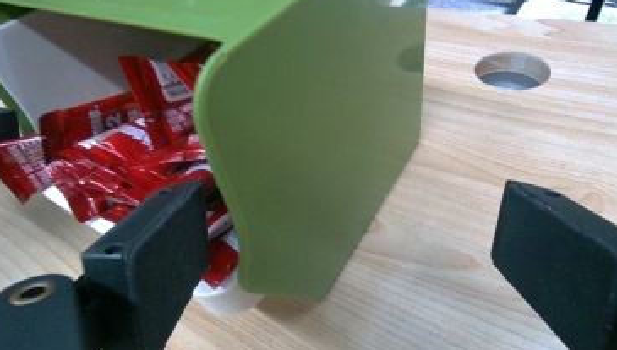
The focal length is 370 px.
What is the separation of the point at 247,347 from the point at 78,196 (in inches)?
3.70

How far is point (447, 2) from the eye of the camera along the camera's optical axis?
1.642 metres

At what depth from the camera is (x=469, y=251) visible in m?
0.175

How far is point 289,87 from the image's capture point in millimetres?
100

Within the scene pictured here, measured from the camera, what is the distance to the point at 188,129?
0.154 meters

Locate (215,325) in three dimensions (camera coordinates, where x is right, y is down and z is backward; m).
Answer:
(-0.044, 0.071, -0.173)

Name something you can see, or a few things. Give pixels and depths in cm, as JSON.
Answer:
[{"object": "white tray", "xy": [24, 58], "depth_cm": 15.6}]

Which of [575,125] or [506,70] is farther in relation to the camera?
[506,70]

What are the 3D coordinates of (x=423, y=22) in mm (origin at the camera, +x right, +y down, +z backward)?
(55, -72, -174)

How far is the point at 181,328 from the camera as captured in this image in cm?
17.5

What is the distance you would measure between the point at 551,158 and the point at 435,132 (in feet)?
0.219

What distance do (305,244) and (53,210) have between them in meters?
0.209

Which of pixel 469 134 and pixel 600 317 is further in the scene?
pixel 469 134

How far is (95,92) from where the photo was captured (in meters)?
0.180

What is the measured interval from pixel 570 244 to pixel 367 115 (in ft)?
0.299

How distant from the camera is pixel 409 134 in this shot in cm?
20.7

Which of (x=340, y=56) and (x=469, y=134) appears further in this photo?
(x=469, y=134)

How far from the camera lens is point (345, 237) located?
0.554ft
